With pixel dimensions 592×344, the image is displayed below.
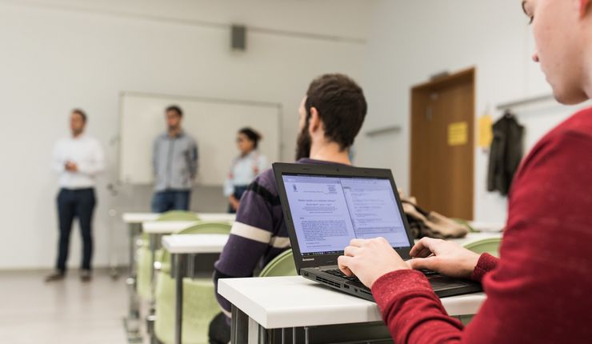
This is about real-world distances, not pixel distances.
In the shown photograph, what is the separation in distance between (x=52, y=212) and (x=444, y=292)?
5551mm

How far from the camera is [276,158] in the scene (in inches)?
242

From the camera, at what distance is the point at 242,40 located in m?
6.14

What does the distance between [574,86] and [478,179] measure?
4.29 meters

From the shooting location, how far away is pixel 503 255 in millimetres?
520

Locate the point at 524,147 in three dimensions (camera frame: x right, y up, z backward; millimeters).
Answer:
(1788, 191, -4164)

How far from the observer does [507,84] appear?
14.2ft

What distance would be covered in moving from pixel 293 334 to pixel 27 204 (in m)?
5.43

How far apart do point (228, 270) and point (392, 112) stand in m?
5.01

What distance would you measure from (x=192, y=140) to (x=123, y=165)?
29.6 inches

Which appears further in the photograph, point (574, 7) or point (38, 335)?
point (38, 335)

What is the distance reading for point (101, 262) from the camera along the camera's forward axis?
5.74 meters

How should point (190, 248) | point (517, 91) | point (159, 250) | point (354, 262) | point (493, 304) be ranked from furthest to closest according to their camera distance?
point (517, 91) → point (159, 250) → point (190, 248) → point (354, 262) → point (493, 304)

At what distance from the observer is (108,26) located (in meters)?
5.74

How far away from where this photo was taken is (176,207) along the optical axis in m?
5.54

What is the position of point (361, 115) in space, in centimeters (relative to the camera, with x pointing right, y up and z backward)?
(19, 17, -159)

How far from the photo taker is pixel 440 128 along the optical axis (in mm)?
5484

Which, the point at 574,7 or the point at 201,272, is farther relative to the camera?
the point at 201,272

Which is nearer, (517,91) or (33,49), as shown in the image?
(517,91)

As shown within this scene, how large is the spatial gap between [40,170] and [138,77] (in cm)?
142

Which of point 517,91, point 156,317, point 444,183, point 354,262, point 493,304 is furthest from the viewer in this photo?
point 444,183

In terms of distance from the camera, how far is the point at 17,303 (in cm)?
396

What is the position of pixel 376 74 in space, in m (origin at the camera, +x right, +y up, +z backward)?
(0.98, 1.19, -6.48)
